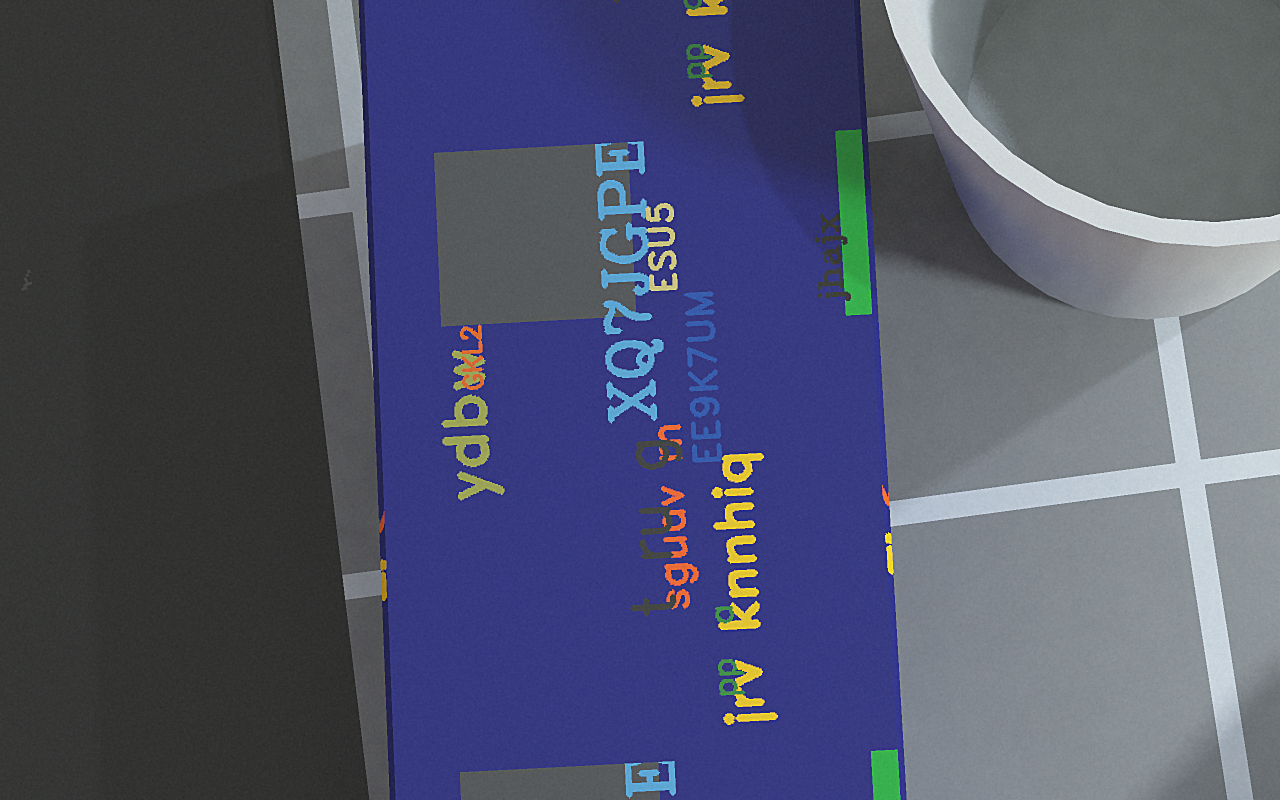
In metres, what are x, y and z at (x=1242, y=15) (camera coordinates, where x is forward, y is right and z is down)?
(0.674, 0.087, -0.055)

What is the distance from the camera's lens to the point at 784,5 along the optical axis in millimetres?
602

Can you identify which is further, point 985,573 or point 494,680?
point 985,573

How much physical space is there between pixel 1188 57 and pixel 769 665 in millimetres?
135

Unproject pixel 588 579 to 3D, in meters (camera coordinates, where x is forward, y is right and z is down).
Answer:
(0.590, -0.006, 0.023)

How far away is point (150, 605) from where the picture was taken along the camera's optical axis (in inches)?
26.43

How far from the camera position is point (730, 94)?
23.64 inches

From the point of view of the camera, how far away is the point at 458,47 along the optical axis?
0.60m

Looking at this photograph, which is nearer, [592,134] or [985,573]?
[592,134]

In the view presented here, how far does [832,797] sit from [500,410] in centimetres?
6.5

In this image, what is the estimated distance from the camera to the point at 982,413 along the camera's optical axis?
670 millimetres

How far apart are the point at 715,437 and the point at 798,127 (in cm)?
4.2

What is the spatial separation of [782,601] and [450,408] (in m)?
0.05

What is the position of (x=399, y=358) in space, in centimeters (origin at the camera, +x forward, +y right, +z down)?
(59.6, -3.1, -0.5)

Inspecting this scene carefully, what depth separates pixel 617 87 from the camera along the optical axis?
0.60 meters

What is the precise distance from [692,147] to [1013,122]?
0.09m

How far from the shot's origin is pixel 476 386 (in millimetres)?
595

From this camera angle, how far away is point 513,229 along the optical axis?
59.8 cm

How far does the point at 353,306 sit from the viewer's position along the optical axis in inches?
26.59

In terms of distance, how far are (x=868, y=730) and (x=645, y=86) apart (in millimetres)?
88
